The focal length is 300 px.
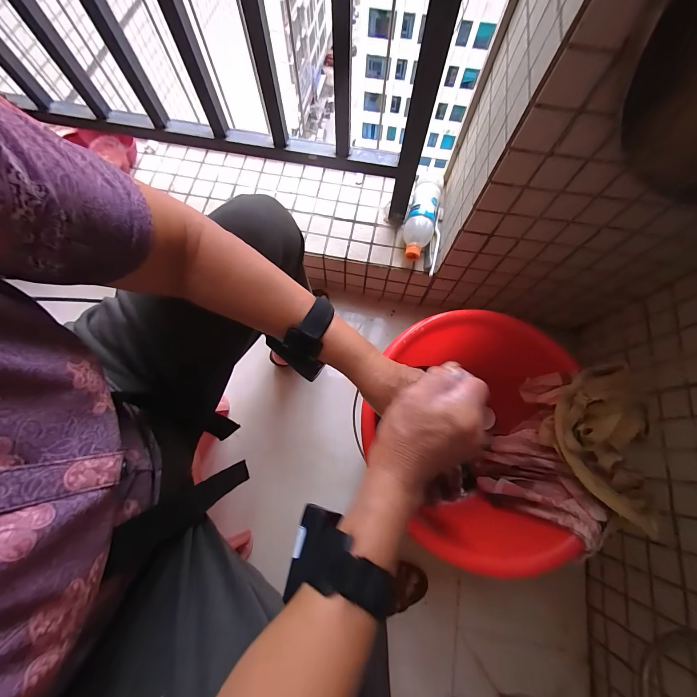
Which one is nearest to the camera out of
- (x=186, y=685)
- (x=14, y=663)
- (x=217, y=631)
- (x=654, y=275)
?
(x=14, y=663)

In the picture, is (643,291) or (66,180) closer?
(66,180)

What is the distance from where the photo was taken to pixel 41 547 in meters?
0.147

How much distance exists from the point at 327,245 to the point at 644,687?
94.8 cm

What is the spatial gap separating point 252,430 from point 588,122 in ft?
2.427

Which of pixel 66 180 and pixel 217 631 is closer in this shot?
pixel 66 180

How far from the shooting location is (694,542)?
43.6 cm

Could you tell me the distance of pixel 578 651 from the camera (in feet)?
1.865

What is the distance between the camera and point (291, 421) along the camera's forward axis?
68.4cm

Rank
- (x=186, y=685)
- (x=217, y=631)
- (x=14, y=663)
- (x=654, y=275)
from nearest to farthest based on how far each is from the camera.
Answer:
(x=14, y=663) → (x=186, y=685) → (x=217, y=631) → (x=654, y=275)

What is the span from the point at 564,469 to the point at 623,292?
0.415 m

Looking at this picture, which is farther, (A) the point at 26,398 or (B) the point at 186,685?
(B) the point at 186,685

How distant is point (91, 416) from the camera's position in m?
0.194

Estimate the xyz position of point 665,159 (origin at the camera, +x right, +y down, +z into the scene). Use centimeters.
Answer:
(32.7, -19.5, 30.5)

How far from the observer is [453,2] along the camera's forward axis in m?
0.398

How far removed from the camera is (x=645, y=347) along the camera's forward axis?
58.2 centimetres

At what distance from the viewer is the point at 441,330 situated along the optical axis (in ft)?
1.446

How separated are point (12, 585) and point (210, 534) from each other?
21.4cm

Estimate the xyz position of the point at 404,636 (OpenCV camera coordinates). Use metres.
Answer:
(0.108, 0.557, 0.573)

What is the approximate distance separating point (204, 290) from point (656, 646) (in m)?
0.807

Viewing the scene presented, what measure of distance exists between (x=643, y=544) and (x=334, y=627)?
0.644 metres

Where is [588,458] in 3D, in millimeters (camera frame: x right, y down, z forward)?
(307, 141, 379)

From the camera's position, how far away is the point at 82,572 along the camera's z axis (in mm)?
172
